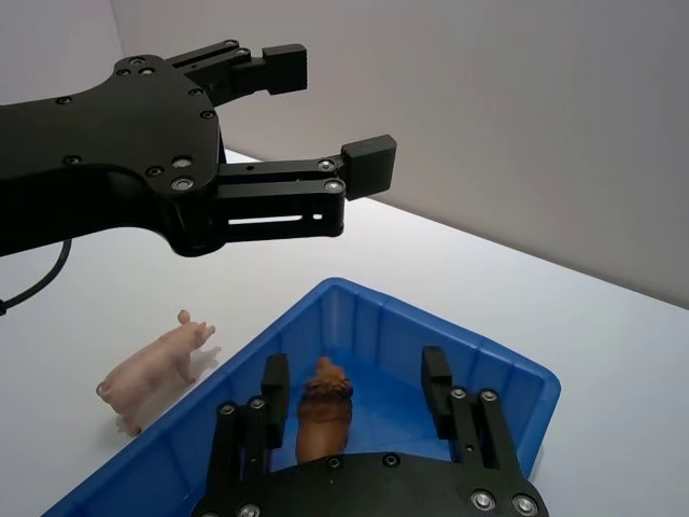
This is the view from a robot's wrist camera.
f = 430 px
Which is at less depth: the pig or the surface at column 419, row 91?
the pig

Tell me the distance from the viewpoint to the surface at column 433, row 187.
21 in

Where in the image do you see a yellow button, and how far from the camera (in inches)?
no yellow button in view

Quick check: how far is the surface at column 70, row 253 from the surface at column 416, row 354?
16 in

